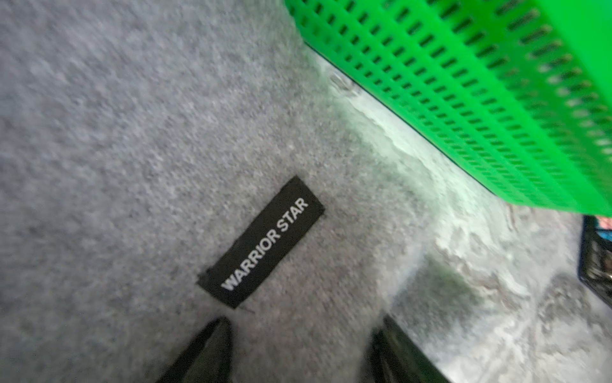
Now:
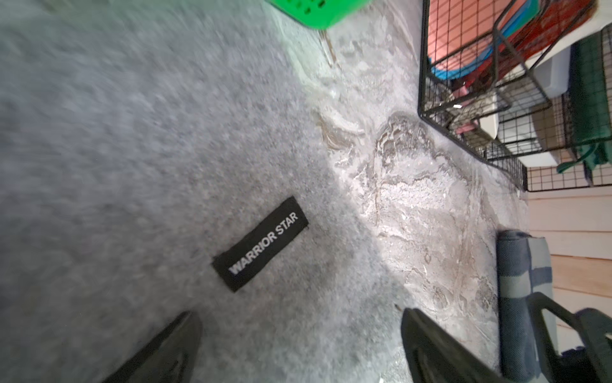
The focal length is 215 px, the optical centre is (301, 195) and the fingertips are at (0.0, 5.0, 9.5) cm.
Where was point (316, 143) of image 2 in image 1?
[492, 306]
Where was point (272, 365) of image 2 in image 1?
out of view
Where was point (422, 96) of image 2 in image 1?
[586, 259]
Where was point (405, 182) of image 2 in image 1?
[560, 352]
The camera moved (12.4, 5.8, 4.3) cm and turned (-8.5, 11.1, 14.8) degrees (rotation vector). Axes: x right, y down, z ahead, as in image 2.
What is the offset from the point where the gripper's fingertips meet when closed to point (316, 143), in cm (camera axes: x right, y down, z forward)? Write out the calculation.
In image 1: (492, 306)
Lens distortion: small
Corrected for the turn = (492, 306) rotated by (8.5, -11.1, -14.8) degrees = (436, 219)
Parallax in x = 436 - 316 = 120 px
Pixels from centre = 436 - 301 = 135 px
Depth = (focal length * move right - pixels from centre * move ahead) / parallax = (215 * 12.4 - 135 * 4.3) / 120 = (2666 - 580.5) / 120 = 2085.5 / 120 = 17.4 cm
Right of the camera ~ 1.2 cm
Down from the camera ~ -3.9 cm
From the fingertips = (right, down, depth) - fingertips = (1.2, -3.9, 17.4) - (0.0, 5.0, 9.5) = (1.2, -8.9, 7.9) cm
Would closing now pinch that exact spot? no
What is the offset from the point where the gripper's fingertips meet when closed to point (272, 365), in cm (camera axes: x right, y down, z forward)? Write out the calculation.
In image 1: out of view, so can't triangulate
Estimated depth ~ 14.2 cm
Right of the camera ~ -1.9 cm
Down from the camera ~ 10.5 cm
From the fingertips = (right, down, depth) - fingertips = (-1.9, 10.5, 14.2) - (0.0, 5.0, 9.5) = (-1.9, 5.5, 4.7) cm
Would closing now pinch that exact spot? no
